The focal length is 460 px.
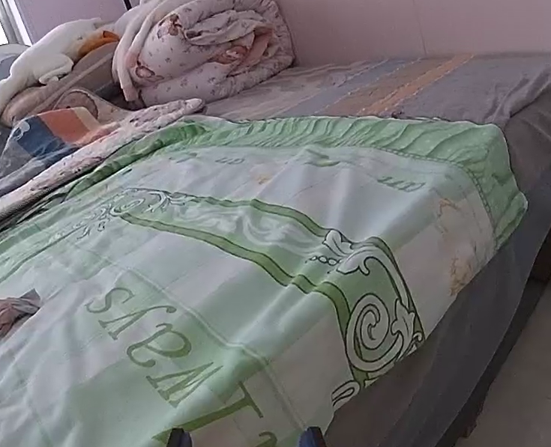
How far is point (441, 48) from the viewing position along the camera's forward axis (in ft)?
4.71

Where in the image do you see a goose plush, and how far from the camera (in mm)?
(27,71), 1814 mm

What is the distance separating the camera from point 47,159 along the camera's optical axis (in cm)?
141.0

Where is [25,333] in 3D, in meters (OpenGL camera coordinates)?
(-0.287, -0.116, -0.464)

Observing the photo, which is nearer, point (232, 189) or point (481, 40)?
point (232, 189)

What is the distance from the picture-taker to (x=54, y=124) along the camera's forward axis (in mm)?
1645

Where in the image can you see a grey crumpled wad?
(8, 314)

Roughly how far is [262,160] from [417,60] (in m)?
0.93

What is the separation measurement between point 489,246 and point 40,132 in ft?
5.40

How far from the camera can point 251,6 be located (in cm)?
171.5

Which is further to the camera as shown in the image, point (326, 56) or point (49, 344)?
point (326, 56)

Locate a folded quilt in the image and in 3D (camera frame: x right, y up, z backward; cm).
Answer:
(207, 41), at (-23.1, 66.7, -156.5)

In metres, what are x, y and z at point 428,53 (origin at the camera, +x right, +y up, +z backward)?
(0.531, 0.618, -1.489)

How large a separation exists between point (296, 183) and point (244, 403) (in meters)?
0.34

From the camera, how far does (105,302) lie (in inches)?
18.60

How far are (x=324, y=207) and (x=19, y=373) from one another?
0.38 metres

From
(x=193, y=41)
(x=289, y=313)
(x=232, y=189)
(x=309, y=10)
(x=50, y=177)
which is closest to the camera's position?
(x=289, y=313)

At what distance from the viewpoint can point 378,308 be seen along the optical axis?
41.8 centimetres

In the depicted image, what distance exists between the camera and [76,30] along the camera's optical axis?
1932mm

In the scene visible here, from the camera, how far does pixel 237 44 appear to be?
5.455 feet
